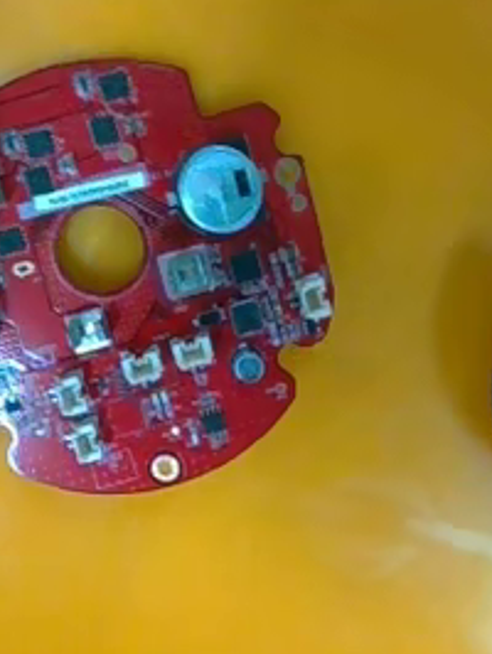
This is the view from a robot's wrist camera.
By my estimate, the spot at pixel (x=441, y=178) is 8.6 inches from the camera.
Measured from the camera, the spot at pixel (x=377, y=173) is 8.5 inches away.
The camera sees the spot at pixel (x=316, y=303) at a depth of 8.1 inches.
The depth of the spot at pixel (x=257, y=625) is 9.8 inches.
The spot at pixel (x=6, y=126) lies at roughly 7.9 inches from the camera.
The 3D distance between the spot at pixel (x=441, y=178) and the spot at pixel (x=316, y=303) comes to 1.6 inches.
The spot at pixel (x=353, y=259) is at a depth of 8.7 inches.
